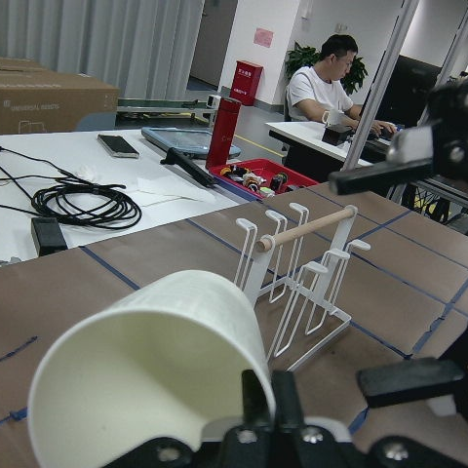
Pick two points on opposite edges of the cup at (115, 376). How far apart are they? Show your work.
Actual size ≈ 8.0 cm
Endpoints: (29, 396), (262, 343)
Size in the image = √((262 - 29)² + (396 - 343)²) = 239 px
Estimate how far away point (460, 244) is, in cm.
117.5
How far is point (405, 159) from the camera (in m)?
0.18
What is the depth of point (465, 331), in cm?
21.0
